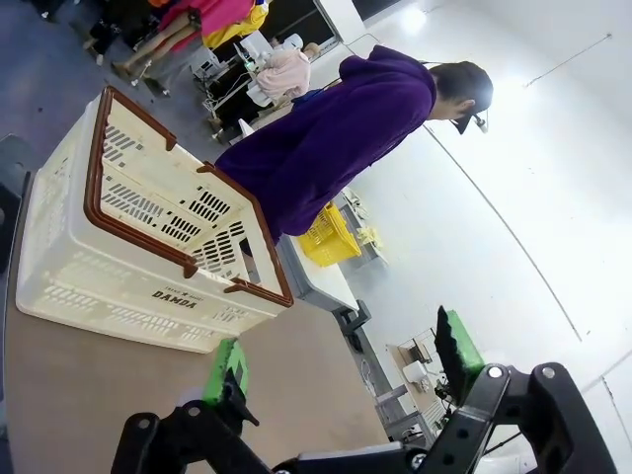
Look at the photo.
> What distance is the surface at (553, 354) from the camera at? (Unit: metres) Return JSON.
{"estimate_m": 3.409}
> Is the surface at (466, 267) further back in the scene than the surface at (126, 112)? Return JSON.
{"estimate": true}
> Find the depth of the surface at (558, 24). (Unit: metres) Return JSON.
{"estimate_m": 4.259}
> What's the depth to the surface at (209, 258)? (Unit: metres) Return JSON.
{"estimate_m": 0.702}
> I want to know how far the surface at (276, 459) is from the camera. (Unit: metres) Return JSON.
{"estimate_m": 0.601}
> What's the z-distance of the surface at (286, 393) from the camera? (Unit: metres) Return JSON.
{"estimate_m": 0.787}
